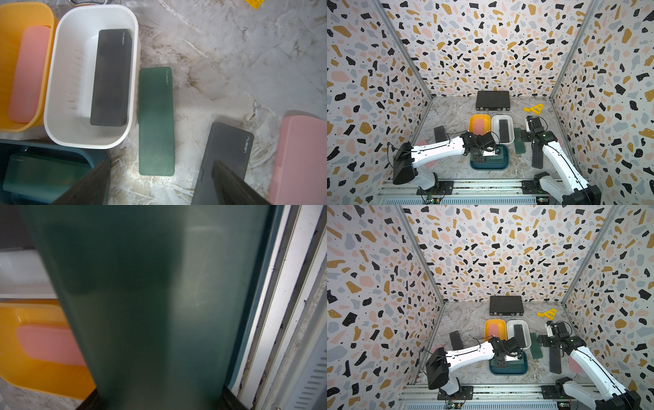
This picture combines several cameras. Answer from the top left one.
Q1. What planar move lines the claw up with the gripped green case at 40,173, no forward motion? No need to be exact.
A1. 24 centimeters left and 13 centimeters down

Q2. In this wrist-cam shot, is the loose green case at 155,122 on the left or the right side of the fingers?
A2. left

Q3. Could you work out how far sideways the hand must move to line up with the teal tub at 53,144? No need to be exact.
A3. 19 centimeters left

